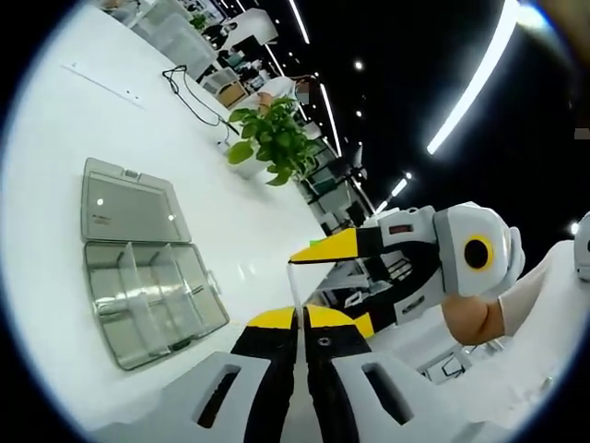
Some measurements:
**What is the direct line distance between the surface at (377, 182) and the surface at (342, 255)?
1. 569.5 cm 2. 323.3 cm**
1

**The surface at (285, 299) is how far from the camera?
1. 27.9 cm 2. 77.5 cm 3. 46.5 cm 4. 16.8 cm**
3

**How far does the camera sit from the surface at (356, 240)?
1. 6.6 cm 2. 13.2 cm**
2

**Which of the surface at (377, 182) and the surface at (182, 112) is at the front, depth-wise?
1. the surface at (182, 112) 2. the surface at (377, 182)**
1

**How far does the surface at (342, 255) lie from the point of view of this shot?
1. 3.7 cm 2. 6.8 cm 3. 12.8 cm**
3

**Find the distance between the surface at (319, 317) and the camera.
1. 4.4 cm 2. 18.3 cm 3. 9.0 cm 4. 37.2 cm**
3

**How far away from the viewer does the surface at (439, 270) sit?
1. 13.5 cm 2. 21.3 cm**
1

